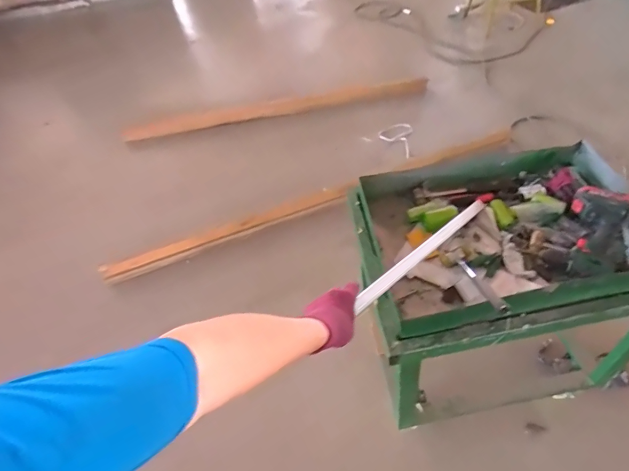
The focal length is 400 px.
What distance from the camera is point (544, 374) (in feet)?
4.07

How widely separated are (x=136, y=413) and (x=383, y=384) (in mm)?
1166

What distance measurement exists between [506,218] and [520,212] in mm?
44

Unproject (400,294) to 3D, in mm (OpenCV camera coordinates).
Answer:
(208, 141, 949)

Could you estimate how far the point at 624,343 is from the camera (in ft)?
3.20

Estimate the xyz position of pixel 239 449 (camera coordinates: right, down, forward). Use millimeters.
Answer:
(-238, 699, 1348)

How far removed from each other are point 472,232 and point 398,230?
19.6cm

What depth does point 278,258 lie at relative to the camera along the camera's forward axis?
1.99 m

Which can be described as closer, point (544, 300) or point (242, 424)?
point (544, 300)

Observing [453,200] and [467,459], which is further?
[467,459]

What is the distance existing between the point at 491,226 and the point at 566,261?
0.653 ft

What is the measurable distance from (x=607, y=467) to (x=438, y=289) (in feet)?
2.51

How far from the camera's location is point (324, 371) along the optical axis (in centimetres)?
139.9

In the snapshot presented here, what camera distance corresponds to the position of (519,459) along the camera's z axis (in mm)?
1192

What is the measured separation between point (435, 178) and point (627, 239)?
50.6 cm

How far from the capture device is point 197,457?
1331 mm

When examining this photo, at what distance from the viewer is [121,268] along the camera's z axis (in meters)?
1.93

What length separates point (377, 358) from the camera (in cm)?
137.8

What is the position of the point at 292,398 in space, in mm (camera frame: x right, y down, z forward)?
(-71, 558, 1394)

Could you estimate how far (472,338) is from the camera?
80.6 cm

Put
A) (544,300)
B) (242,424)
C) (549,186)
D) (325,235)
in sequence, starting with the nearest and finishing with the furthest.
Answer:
(544,300) < (549,186) < (242,424) < (325,235)

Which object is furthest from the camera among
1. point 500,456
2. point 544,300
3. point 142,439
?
point 500,456

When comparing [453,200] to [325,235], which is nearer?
[453,200]
